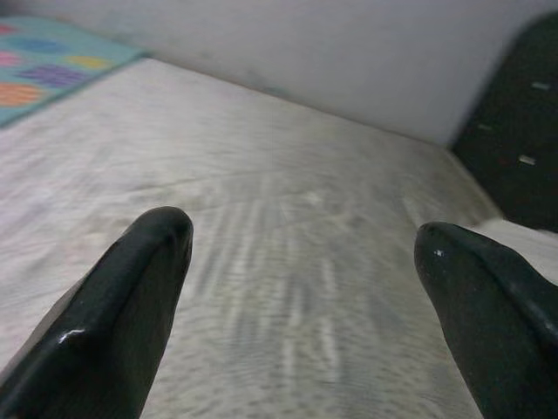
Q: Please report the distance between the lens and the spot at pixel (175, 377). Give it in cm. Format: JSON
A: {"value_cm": 41.0}
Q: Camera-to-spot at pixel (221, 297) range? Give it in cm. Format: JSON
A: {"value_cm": 52.1}
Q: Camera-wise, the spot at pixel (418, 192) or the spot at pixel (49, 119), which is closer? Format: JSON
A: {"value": "spot at pixel (49, 119)"}
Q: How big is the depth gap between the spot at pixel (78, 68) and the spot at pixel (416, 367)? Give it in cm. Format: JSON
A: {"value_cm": 49.8}
